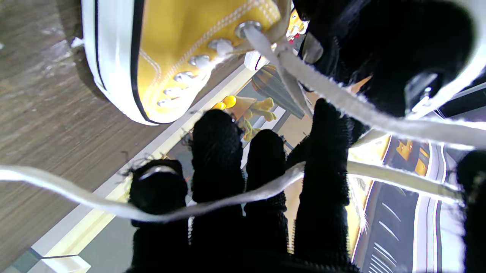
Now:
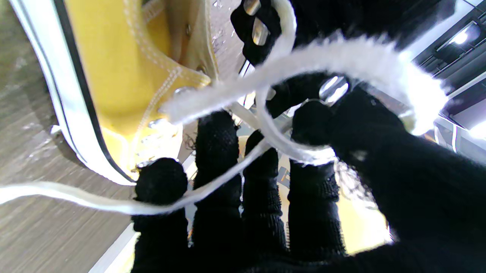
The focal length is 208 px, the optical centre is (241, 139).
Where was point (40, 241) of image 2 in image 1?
[42, 165]
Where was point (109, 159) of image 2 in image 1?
[134, 90]
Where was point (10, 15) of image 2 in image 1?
out of view
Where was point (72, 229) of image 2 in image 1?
[74, 160]
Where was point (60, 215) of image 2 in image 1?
[66, 142]
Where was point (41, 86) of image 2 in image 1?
out of view
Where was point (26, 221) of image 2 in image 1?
[32, 141]
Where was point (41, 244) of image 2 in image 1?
[43, 169]
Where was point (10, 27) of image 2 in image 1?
out of view
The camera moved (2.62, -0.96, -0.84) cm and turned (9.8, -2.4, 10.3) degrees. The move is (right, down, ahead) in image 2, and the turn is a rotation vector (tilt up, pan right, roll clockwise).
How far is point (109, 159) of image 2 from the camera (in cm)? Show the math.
Match in image 1: (134, 90)
Lens distortion: small
With the camera's turn undone = (134, 90) rotated by (-9.8, 2.4, -10.3) degrees = (143, 145)
Disparity in x = 143 - 109 = 34 px
Pixels from centre = 143 - 241 = -98 px
Depth = (focal length * move right - pixels from centre * move ahead) / disparity = (208 * 2.62 - (-98) * (-0.84)) / 34 = (544.96 - 82.32) / 34 = 462.64 / 34 = 13.6 cm
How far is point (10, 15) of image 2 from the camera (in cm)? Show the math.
Match in image 1: out of view, so can't triangulate
Depth by eye ~ 7.7 cm
